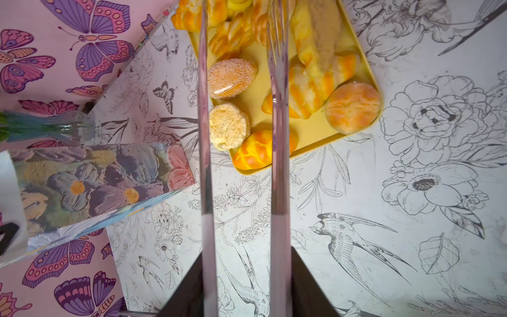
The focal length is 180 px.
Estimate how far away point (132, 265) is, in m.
0.62
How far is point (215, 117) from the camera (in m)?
0.32
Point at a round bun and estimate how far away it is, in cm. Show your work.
Position in the image: (352, 105)
Opposite edges: (335, 89), (369, 124)
Apparent size = sqrt((369 - 335)^2 + (124 - 89)^2) = 49 px
True size: about 6.3 cm
Distance from the camera = focal length * true size / apparent size = 180 * 6.3 / 49 = 23.1 cm
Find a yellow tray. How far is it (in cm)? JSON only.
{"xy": [314, 131], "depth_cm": 30.0}
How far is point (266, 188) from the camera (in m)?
0.35
